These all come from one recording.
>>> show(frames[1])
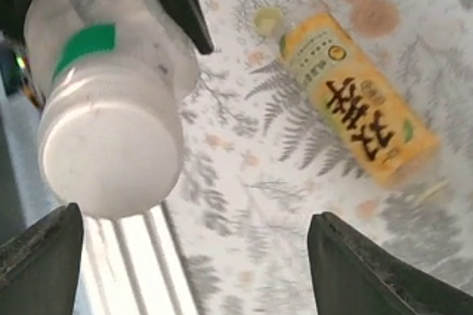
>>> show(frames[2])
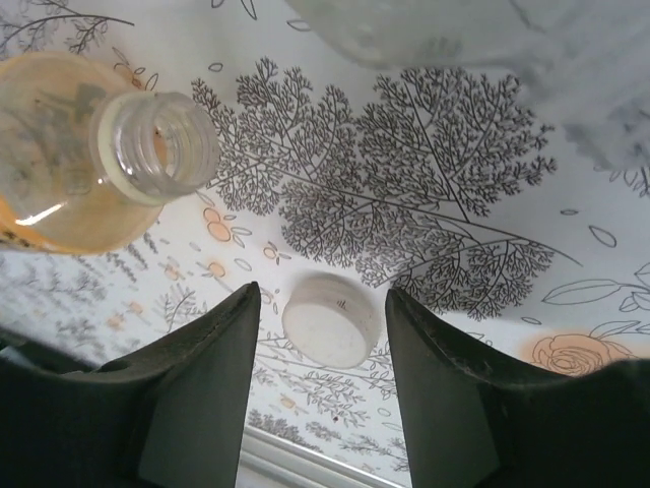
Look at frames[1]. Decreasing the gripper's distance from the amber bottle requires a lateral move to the right.
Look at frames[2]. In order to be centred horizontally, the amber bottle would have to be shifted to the right.
